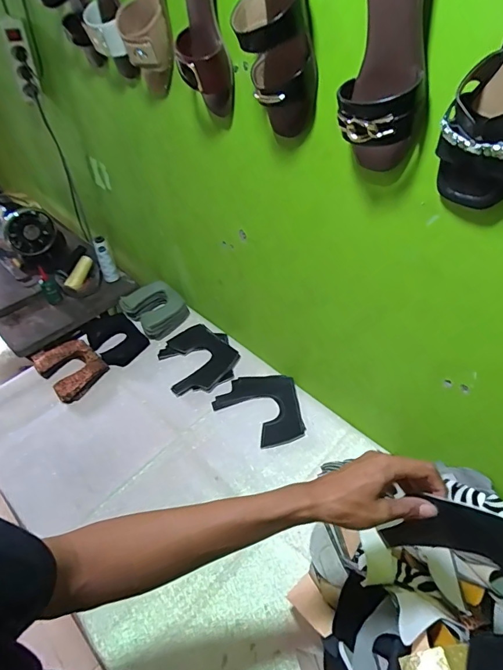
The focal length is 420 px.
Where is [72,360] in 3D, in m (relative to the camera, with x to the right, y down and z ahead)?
(-0.433, 0.063, 1.016)

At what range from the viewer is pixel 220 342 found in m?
1.07

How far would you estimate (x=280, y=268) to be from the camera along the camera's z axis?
82.8 centimetres

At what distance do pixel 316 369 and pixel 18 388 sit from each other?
692mm

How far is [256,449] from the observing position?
875mm

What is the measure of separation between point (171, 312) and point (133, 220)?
1.066 ft

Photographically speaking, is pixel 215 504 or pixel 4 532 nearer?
pixel 4 532

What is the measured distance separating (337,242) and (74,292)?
81.2 cm

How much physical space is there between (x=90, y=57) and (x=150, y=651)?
1.01 metres

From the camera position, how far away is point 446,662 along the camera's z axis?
0.51 m

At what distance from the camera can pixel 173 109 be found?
77.7 cm

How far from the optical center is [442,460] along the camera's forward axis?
0.76 m

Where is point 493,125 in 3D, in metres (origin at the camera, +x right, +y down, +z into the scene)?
(0.211, -0.183, 0.366)

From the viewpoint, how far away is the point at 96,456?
0.87 m

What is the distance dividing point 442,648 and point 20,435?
852 mm

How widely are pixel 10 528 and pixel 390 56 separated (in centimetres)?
56.9

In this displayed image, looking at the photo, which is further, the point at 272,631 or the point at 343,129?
the point at 272,631

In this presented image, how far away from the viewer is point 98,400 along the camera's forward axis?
97.1 cm

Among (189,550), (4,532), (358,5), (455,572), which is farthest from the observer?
(455,572)

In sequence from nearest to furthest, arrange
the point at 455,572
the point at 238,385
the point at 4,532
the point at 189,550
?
the point at 4,532, the point at 189,550, the point at 455,572, the point at 238,385

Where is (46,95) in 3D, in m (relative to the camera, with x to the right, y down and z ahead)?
(-0.539, -0.631, 1.107)

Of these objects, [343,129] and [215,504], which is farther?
[343,129]

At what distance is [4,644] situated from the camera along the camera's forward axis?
28.0 cm
